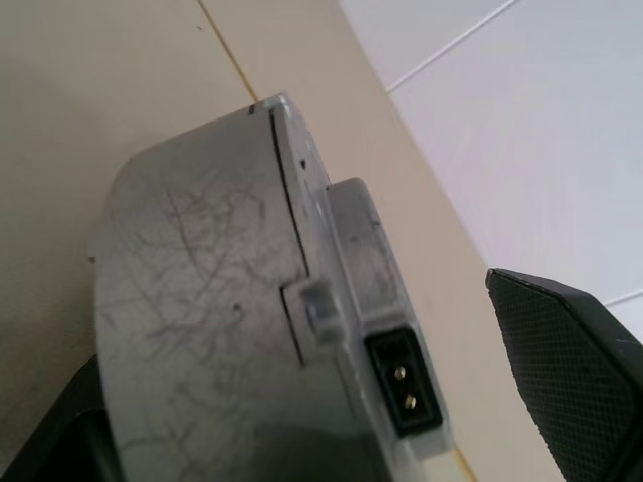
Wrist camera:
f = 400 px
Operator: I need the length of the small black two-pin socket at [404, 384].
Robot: 1.6 centimeters
